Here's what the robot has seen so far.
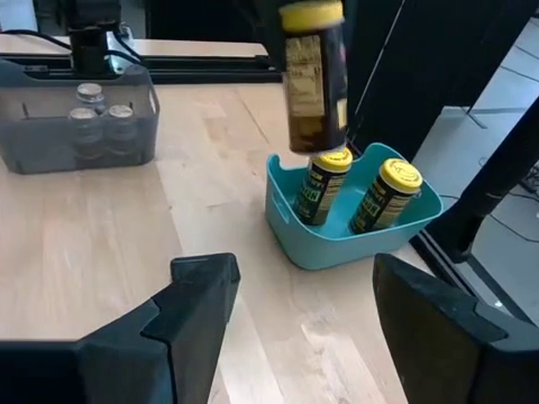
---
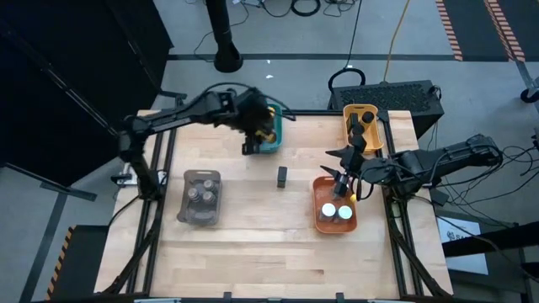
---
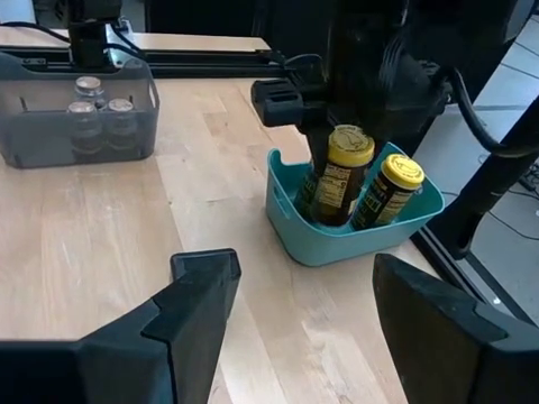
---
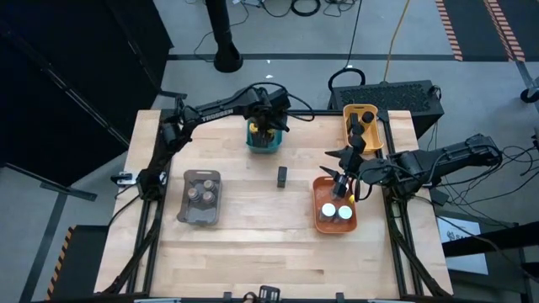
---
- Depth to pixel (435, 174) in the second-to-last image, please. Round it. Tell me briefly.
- It's 221 centimeters away.
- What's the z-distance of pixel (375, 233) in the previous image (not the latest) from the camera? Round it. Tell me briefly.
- Estimated at 40 centimeters.
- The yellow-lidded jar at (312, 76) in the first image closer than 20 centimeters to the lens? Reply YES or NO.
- NO
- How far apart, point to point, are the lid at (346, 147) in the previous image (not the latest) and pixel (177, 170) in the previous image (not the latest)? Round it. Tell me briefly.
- Around 25 centimeters, point to point.
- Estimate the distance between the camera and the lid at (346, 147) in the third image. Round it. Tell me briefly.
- About 35 centimeters.
